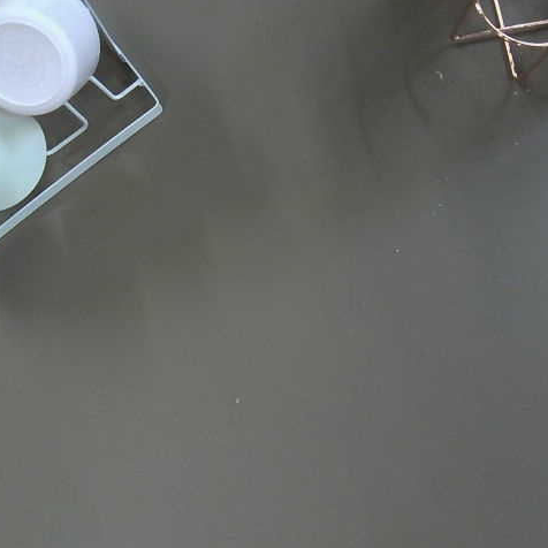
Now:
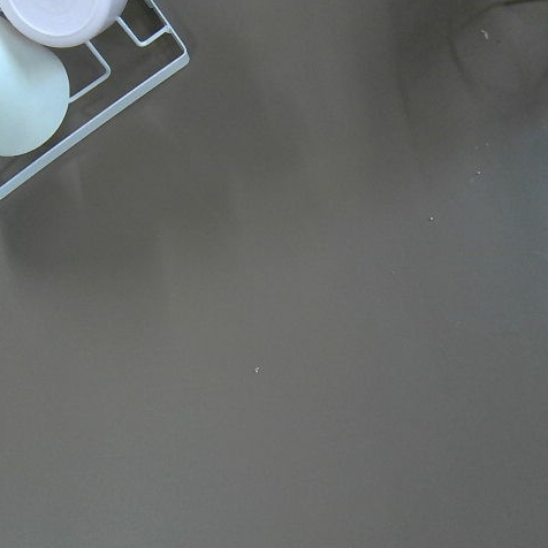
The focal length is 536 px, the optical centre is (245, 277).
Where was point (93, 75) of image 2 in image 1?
[71, 128]
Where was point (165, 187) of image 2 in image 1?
[143, 230]
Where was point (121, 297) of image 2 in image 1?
[105, 336]
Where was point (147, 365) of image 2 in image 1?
[132, 401]
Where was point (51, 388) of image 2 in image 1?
[40, 426]
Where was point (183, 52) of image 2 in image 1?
[156, 103]
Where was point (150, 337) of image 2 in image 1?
[133, 374]
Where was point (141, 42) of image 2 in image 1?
[115, 95]
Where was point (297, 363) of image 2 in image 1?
[274, 393]
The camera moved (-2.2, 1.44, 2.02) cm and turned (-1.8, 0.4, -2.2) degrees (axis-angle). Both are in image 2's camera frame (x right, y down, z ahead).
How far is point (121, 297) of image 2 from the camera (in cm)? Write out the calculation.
Match in image 1: (105, 336)
Lens distortion: small
Corrected for the turn = (105, 336) rotated by (1.8, -0.4, 2.2) degrees = (100, 314)
Disparity in x = 100 - 121 = -21 px
Pixels from centre = 100 - 245 = -145 px
Depth = (focal length * move right - pixels from centre * move ahead) / disparity = (536 * (-2.2) - (-145) * 2.02) / (-21) = (-1179.2 - (-292.9)) / (-21) = -886.3 / (-21) = 42.2 cm
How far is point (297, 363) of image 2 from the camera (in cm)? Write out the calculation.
Match in image 1: (274, 393)
Lens distortion: small
Corrected for the turn = (274, 393) rotated by (1.8, -0.4, 2.2) degrees = (266, 376)
Disparity in x = 266 - 297 = -31 px
Pixels from centre = 266 - 245 = 21 px
Depth = (focal length * move right - pixels from centre * move ahead) / disparity = (536 * (-2.2) - 21 * 2.02) / (-31) = (-1179.2 - 42.42) / (-31) = -1221.62 / (-31) = 39.4 cm
